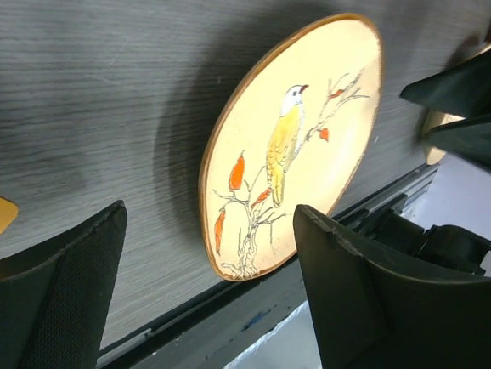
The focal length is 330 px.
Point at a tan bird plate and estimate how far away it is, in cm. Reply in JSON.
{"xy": [288, 143], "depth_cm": 24.0}
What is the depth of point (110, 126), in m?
0.150
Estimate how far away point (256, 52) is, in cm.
19.4
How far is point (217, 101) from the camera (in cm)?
19.0
